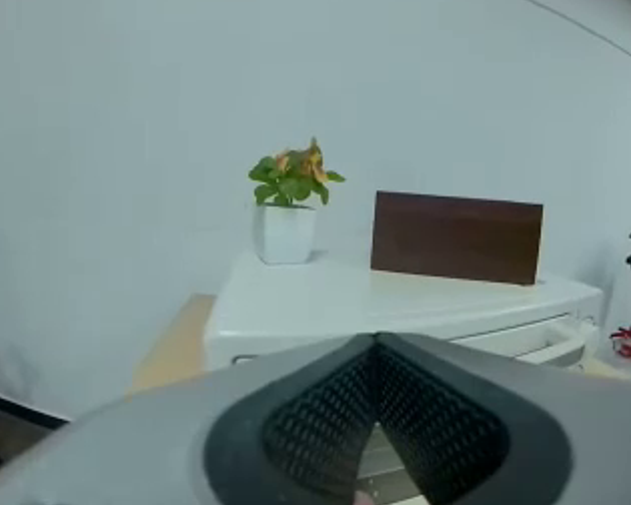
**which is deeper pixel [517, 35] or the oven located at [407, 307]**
That's pixel [517, 35].

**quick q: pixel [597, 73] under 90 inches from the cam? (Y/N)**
Y

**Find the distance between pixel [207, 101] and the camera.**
The camera is 34.9 inches from pixel [207, 101].

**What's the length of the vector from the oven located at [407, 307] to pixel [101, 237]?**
I get 41.7 inches.

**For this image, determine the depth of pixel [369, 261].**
Its depth is about 15.5 inches.

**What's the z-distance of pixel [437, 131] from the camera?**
Pixel [437, 131] sits about 38.8 inches away.

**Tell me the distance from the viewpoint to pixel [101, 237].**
37.3 inches, roughly.

